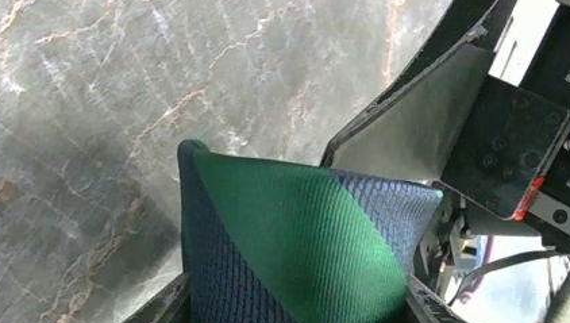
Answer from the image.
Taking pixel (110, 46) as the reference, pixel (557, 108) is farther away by 0.044 metres.
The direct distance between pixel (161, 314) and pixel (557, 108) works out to 0.182 metres.
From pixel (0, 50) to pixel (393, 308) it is 0.117 metres.
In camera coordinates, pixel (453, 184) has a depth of 0.254 metres.
